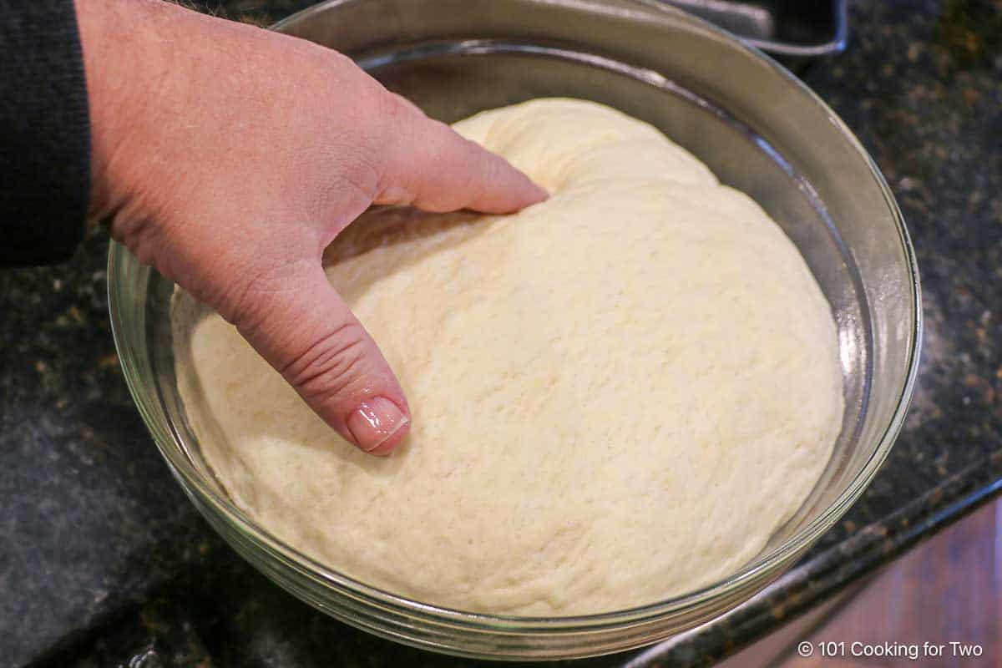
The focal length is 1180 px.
<question>The dough at (551, 385): how wide?
(A) 0.195 metres (B) 0.278 metres</question>
<answer>(A) 0.195 metres</answer>
